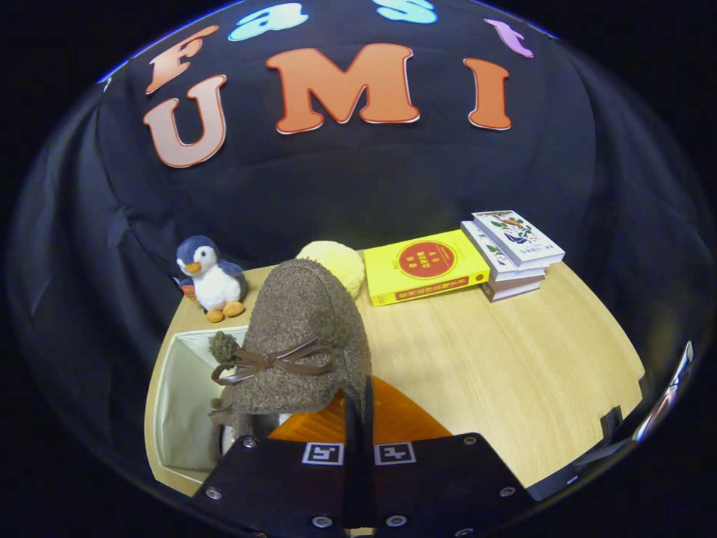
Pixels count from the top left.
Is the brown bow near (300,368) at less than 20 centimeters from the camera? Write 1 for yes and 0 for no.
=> 1
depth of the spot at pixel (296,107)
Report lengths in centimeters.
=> 47.6 centimeters
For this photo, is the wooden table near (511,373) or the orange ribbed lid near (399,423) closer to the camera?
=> the orange ribbed lid
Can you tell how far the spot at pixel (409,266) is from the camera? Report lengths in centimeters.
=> 55.0 centimeters
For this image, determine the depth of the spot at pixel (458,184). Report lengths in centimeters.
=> 66.5 centimeters
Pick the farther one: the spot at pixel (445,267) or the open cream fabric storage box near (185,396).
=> the spot at pixel (445,267)
